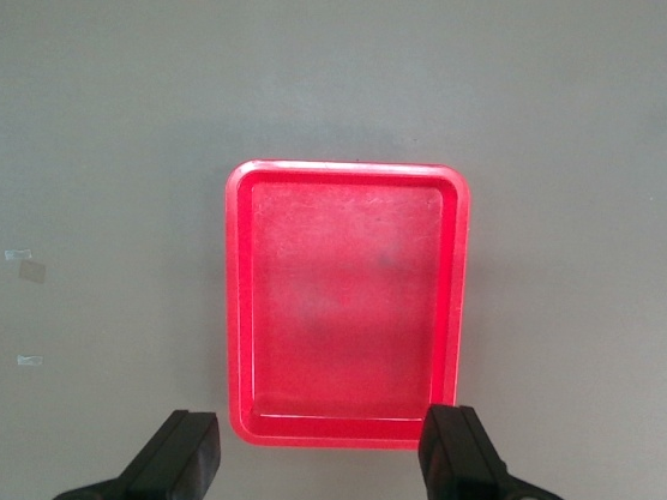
Input: Can the hand, opened 100 mm, get around the red tray?
Output: no
Input: Estimate the camera's range to the red tray. Tell me briefly.
Output: Somewhere near 537 mm.
